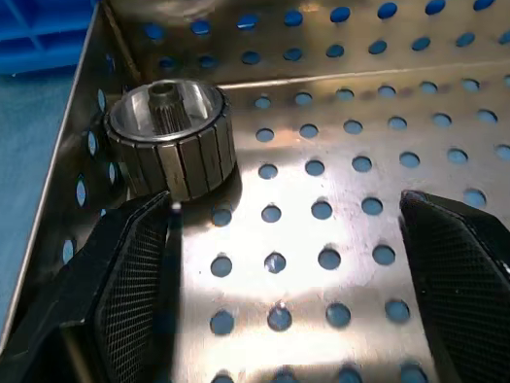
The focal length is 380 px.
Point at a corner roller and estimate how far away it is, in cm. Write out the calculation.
Pixel: (172, 138)
Endpoints: (158, 81), (188, 201)
Apparent size = sqrt((188 - 158)**2 + (201 - 81)**2) = 124 px
Real size ~ 3.3 cm
Depth = focal length * real size / apparent size = 380 * 3.3 / 124 = 10.1 cm
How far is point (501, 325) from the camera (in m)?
0.063
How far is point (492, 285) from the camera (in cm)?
6.6
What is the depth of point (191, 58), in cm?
13.5
